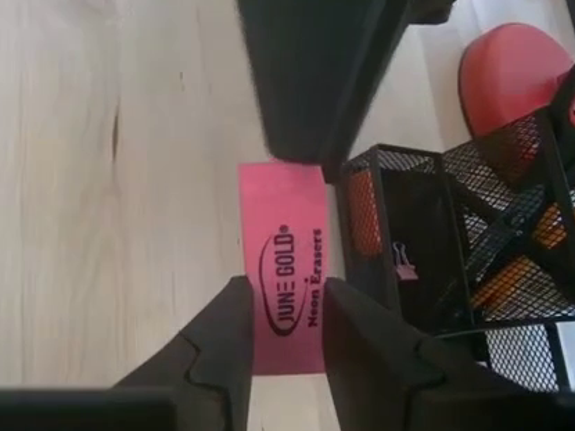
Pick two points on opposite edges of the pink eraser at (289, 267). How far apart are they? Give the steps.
Actual span ≈ 1.8 cm
Edges: (247, 270), (325, 265)
Apparent span = √((325 − 247)² + (270 − 265)²) = 78 px
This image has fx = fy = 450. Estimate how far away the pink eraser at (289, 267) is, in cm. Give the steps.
Distance = focal length × actual span ÷ apparent span = 450 × 1.8 ÷ 78 = 10.4 cm
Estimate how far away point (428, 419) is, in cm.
5.6
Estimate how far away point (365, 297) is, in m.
0.09
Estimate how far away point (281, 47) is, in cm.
8.4
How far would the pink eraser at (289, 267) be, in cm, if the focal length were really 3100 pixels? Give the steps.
Distance = focal length × actual span ÷ apparent span = 3100 × 1.8 ÷ 78 = 71.5 cm
